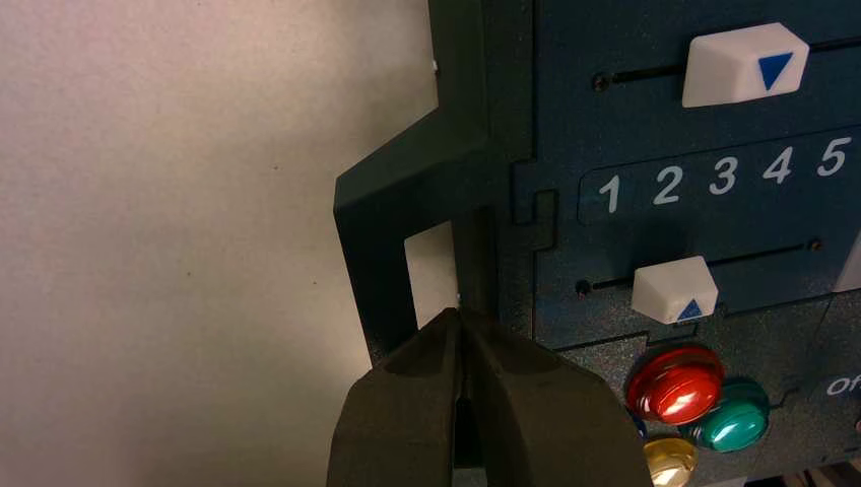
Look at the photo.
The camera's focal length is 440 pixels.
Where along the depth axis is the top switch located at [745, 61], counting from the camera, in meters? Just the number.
0.085

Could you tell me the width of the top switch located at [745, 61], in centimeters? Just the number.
1.5

